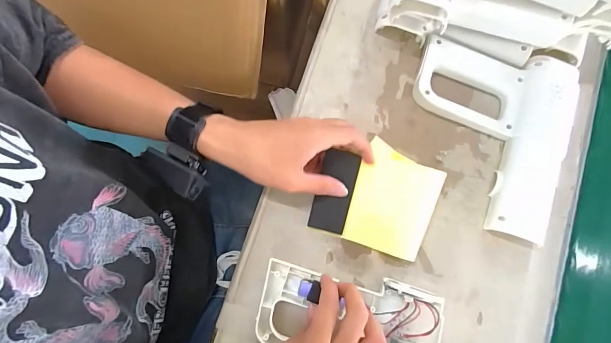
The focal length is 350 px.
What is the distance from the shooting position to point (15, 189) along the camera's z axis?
0.771ft

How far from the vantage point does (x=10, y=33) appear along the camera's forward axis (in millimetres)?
292

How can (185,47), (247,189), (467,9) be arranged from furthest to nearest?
(247,189), (185,47), (467,9)

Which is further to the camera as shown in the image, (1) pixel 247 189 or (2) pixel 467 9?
(1) pixel 247 189

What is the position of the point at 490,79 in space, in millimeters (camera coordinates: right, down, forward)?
(215, -108, 404)

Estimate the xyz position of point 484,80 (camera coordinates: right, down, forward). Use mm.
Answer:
(209, -106, 405)

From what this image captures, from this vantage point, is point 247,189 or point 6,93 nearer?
point 6,93

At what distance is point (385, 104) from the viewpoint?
1.371 ft

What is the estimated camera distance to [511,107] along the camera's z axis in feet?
1.32

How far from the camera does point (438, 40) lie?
15.66 inches

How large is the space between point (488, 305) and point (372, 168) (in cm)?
19.3

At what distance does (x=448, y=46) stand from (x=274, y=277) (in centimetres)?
33.0

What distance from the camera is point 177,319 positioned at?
0.47m

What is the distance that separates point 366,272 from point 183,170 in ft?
0.73

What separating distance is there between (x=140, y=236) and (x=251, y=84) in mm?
227

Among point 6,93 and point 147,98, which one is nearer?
point 6,93

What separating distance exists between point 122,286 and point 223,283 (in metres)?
0.19

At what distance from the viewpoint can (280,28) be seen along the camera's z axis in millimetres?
564

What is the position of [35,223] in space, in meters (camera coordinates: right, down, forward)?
(-0.201, 0.039, 0.259)

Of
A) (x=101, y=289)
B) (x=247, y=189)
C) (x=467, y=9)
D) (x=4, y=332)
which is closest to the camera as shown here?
(x=4, y=332)

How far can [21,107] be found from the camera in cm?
25.4

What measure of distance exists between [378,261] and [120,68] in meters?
0.34

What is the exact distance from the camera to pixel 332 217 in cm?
38.2
